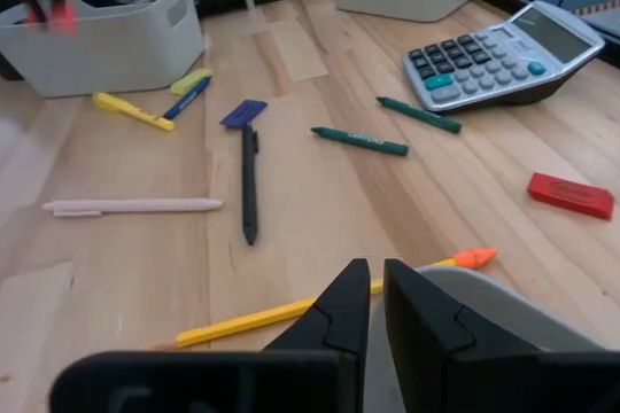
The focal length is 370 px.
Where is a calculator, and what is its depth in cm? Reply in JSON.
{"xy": [506, 63], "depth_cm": 32.5}
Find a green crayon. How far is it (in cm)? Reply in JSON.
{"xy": [392, 148], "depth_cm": 28.9}
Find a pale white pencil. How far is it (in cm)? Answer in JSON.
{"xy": [97, 207], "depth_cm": 27.8}
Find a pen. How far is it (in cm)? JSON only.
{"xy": [191, 95], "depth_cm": 39.1}
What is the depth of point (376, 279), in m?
0.21
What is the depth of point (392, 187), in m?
0.27
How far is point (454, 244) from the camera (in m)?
0.22
